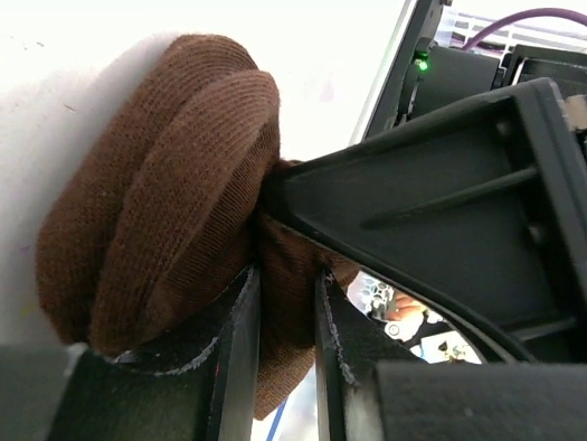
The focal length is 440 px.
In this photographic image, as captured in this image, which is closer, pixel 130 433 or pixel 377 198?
pixel 130 433

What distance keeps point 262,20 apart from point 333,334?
0.09 metres

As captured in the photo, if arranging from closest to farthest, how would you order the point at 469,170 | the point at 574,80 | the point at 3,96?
the point at 3,96
the point at 469,170
the point at 574,80

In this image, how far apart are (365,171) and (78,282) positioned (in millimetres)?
83

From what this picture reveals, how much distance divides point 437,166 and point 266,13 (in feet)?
0.22

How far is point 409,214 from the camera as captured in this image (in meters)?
0.13

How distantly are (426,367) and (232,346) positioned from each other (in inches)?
2.17

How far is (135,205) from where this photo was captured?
0.09 m

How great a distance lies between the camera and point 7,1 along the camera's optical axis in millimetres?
60

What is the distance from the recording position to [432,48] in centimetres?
31.1

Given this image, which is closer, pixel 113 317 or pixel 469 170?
pixel 113 317

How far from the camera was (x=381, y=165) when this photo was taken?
13.0 cm

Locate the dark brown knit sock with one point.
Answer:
(151, 197)

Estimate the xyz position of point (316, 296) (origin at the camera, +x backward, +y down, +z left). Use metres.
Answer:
(-0.115, 0.020, -0.006)

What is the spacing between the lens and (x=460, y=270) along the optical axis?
12.2 centimetres

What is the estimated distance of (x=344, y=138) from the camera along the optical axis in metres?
0.26

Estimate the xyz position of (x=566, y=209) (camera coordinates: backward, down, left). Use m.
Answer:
(-0.105, -0.003, -0.068)

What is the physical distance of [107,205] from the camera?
0.268ft
